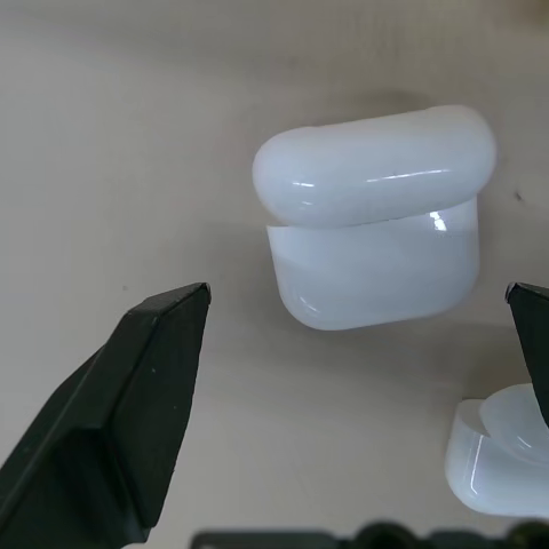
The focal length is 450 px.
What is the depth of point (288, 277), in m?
0.103
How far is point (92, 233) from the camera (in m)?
0.111
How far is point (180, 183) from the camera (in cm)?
10.7
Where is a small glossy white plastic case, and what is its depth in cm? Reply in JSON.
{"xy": [373, 197], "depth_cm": 8.5}
